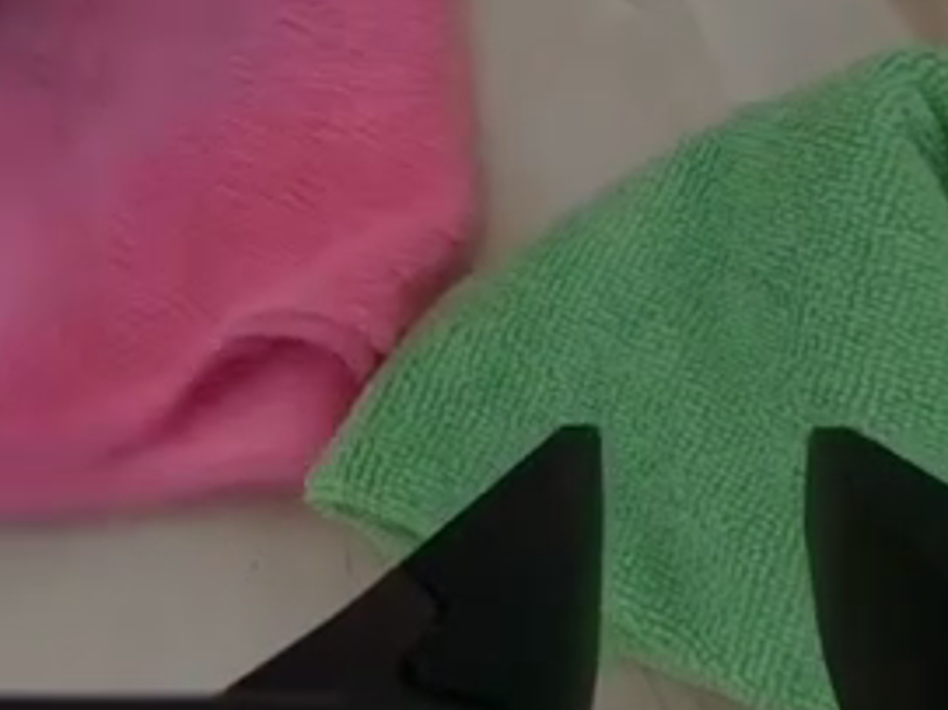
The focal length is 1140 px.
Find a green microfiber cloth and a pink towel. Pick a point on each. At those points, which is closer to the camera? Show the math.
Green microfiber cloth: at (886, 267), depth ≈ 19.1 cm
Pink towel: at (117, 243), depth ≈ 23.3 cm
Compare the depths: 19.1 < 23.3
Closer to the camera: green microfiber cloth
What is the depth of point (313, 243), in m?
0.228
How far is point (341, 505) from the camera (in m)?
0.199
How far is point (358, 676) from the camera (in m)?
0.061
